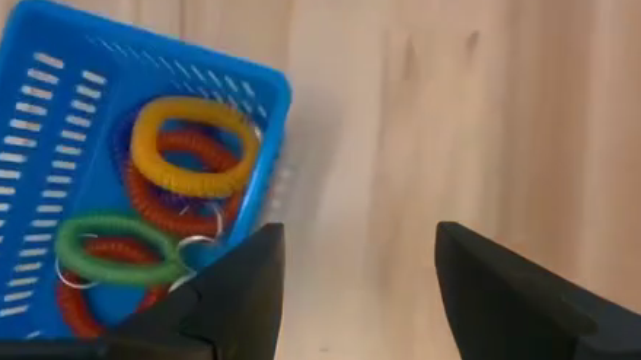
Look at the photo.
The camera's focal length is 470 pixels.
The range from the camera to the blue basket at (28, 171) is 20 cm.
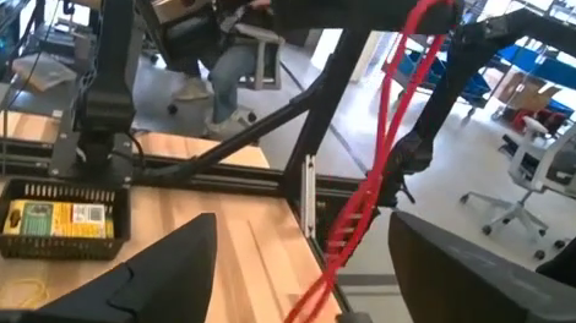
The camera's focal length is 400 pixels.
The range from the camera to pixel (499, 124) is 532 cm.
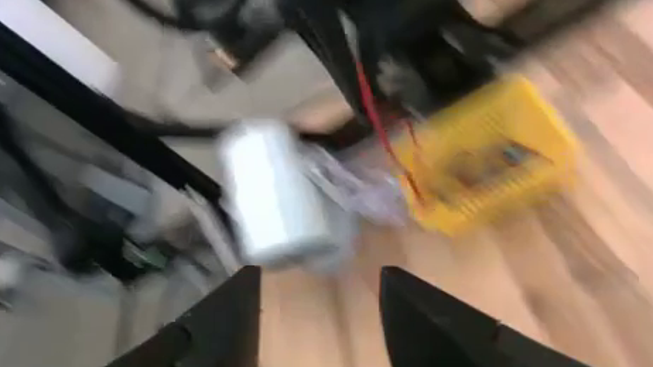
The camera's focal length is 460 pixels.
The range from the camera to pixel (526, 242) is 46 cm.
